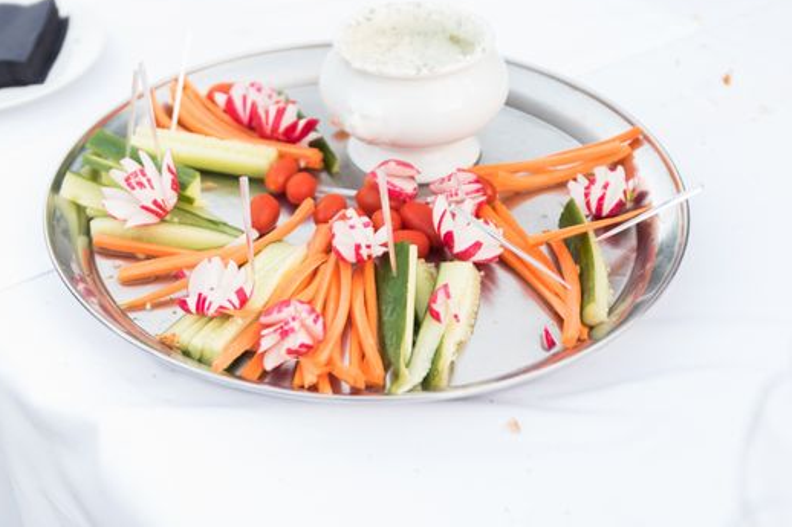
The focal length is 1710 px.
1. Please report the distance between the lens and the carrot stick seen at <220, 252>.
Looks like 109.5cm.
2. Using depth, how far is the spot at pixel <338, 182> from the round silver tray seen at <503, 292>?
Around 17.3cm, point to point.
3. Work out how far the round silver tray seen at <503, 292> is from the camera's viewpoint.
I'd say 107.1cm.
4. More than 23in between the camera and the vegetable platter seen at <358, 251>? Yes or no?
Yes
